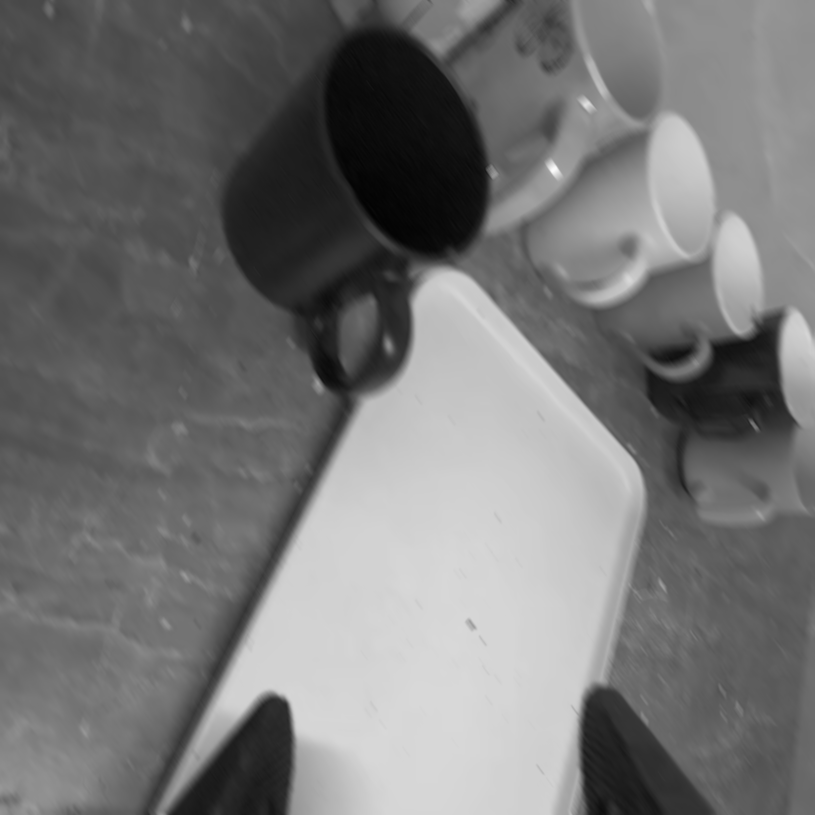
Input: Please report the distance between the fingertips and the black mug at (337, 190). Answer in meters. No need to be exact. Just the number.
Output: 0.15
